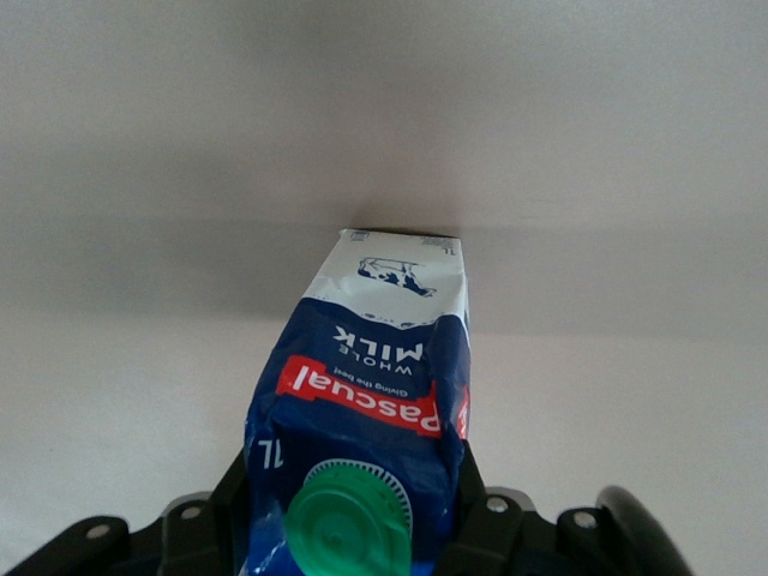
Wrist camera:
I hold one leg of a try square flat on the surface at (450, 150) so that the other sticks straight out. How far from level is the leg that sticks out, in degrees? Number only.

90

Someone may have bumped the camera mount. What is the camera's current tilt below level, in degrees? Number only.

56

